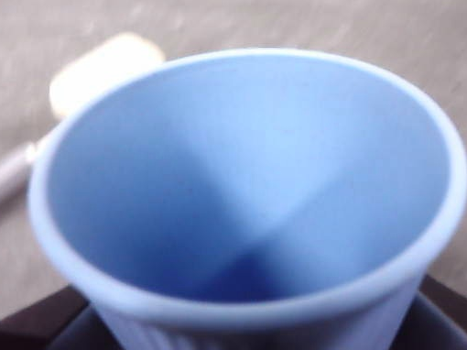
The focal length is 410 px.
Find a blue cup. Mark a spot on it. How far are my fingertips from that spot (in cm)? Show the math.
Where the fingertips would meet: pixel (257, 252), depth ≈ 13.4 cm
Blue cup: pixel (247, 205), depth ≈ 12.6 cm
Forward = object depth - fingertip depth = 12.6 - 13.4 = -0.8 cm
Right of the fingertips ≈ -0.3 cm
Down from the fingertips ≈ -1.6 cm
Distance = √(forward² + right² + down²) = √((-0.8)² + (-0.3)² + (-1.6)²) = 1.8 cm
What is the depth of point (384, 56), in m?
0.351
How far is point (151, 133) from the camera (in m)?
0.105
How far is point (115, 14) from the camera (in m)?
0.481
